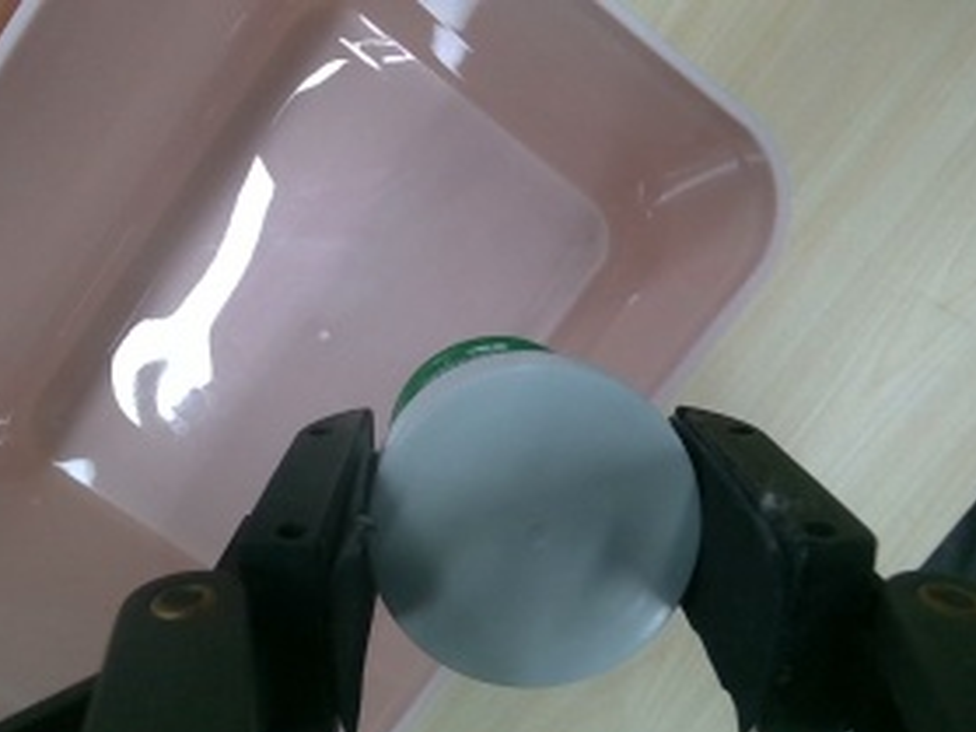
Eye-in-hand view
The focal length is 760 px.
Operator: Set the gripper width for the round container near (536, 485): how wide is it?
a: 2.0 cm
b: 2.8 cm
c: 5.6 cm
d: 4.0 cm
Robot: d
